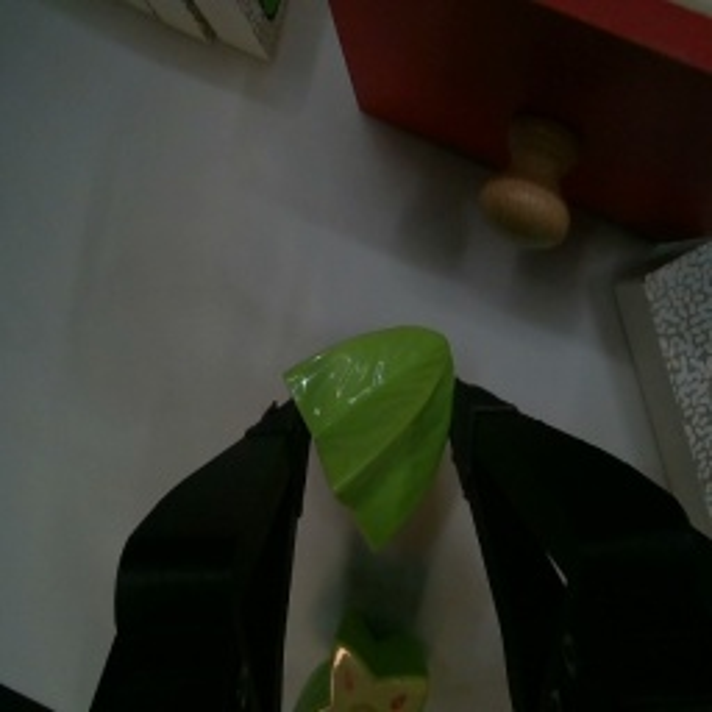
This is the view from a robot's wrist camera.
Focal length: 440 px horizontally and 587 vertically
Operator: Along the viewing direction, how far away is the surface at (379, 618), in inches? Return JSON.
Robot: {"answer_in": 6.5}
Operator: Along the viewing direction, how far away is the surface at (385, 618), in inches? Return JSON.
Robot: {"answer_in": 6.5}
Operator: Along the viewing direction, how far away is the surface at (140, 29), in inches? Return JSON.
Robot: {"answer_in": 6.6}
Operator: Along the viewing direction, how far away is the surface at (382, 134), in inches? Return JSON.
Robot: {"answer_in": 6.2}
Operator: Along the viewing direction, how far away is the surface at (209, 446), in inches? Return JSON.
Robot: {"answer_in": 6.6}
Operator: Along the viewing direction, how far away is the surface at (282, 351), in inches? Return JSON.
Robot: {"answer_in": 6.5}
